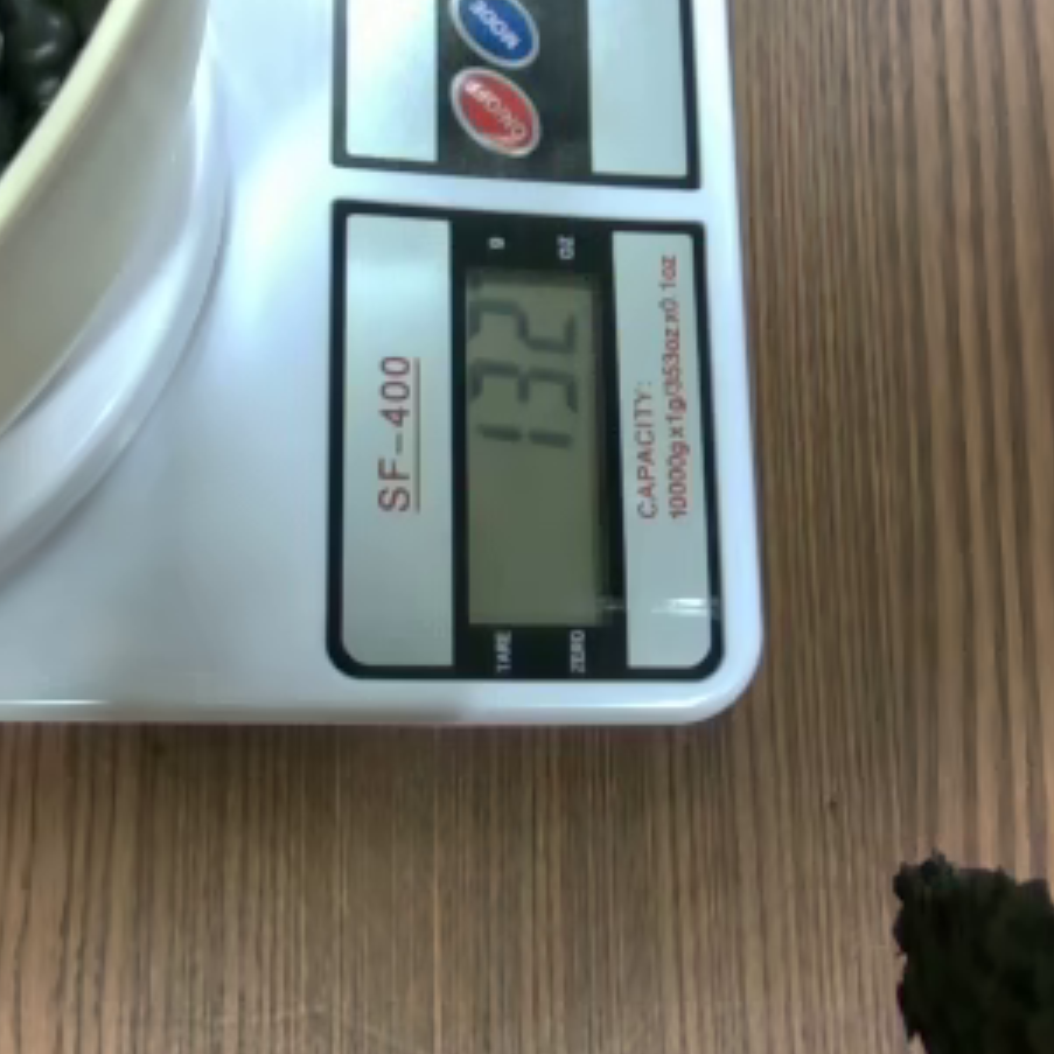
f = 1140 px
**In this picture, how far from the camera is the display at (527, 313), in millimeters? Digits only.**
164

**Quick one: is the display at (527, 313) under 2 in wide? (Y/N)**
Y

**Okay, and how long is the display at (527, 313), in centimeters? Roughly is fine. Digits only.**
5

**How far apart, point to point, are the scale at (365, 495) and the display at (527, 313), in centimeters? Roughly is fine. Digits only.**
4

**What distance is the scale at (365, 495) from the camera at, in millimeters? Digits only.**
156

